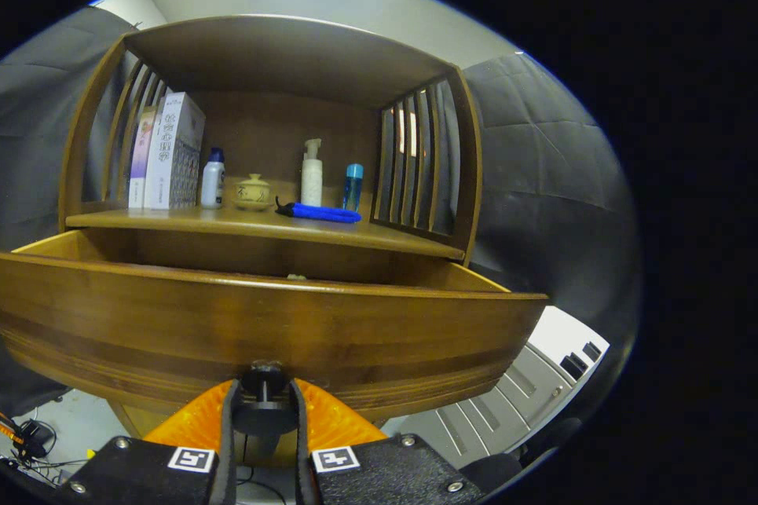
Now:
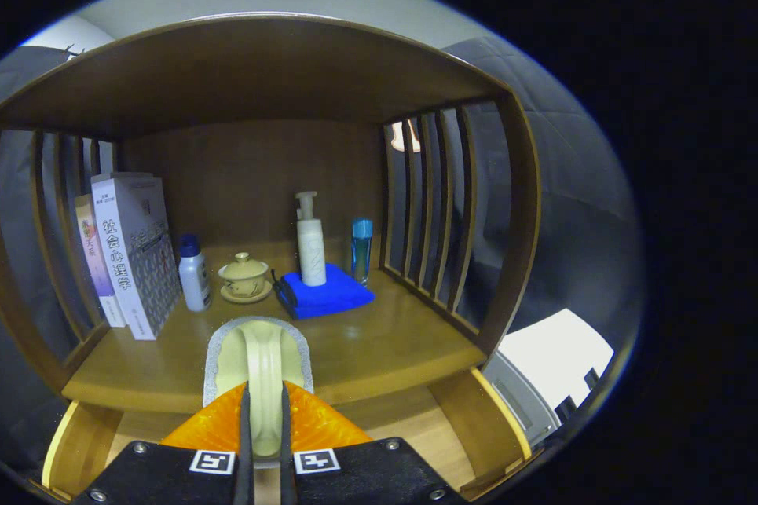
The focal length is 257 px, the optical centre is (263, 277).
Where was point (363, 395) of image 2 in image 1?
[343, 234]
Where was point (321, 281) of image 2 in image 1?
[316, 205]
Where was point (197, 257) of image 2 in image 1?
[220, 164]
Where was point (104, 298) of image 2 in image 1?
[135, 180]
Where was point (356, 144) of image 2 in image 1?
[359, 121]
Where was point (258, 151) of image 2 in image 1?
[283, 114]
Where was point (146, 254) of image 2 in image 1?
[184, 151]
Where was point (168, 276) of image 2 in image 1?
[191, 180]
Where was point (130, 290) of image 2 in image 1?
[166, 163]
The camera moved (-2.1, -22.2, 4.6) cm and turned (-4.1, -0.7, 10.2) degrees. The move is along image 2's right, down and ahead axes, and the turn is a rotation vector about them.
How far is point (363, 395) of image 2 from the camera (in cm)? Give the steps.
Match in image 1: (343, 234)
Lens distortion: too large to triangulate
Depth ≈ 21.7 cm
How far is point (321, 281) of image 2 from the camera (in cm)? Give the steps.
Match in image 1: (316, 205)
Lens distortion: too large to triangulate
Depth ≈ 43.5 cm
